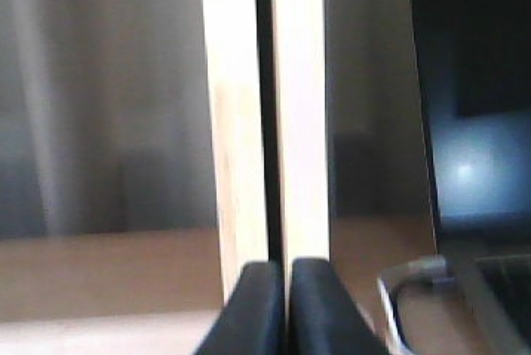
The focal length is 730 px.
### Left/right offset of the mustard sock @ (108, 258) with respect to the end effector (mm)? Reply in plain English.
I can't find the mustard sock in this picture.

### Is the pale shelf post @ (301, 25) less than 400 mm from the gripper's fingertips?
Yes.

